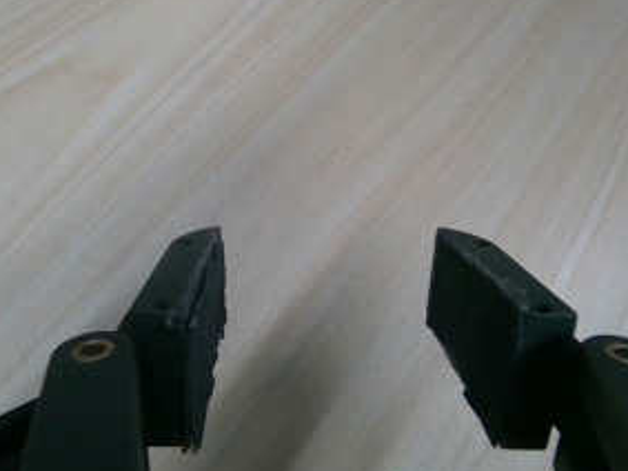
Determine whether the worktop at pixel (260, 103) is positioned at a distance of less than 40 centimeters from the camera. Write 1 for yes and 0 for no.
1
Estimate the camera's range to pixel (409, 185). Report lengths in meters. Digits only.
0.162
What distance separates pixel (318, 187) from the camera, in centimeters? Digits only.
15.7
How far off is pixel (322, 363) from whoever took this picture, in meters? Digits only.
0.136
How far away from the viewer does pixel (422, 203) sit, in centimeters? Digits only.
16.0
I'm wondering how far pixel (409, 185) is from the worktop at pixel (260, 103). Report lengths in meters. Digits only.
0.058
